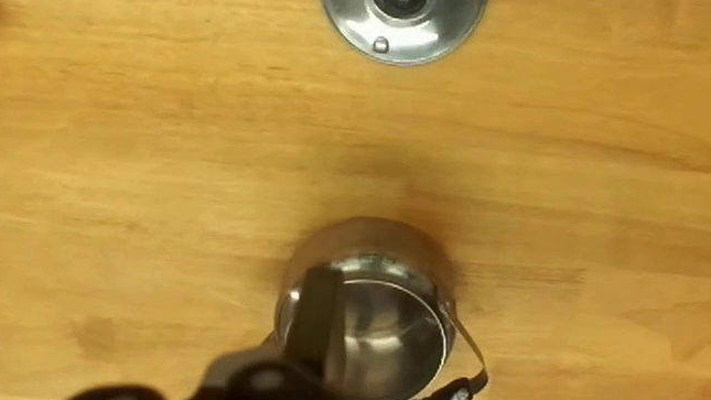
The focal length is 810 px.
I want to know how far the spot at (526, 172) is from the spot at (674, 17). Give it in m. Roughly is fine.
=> 0.13
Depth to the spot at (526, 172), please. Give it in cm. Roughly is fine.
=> 51
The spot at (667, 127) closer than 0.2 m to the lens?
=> no
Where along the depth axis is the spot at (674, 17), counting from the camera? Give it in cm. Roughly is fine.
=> 46
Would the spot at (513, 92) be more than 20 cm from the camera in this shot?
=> yes
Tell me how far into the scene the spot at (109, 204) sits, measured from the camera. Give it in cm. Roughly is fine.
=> 53
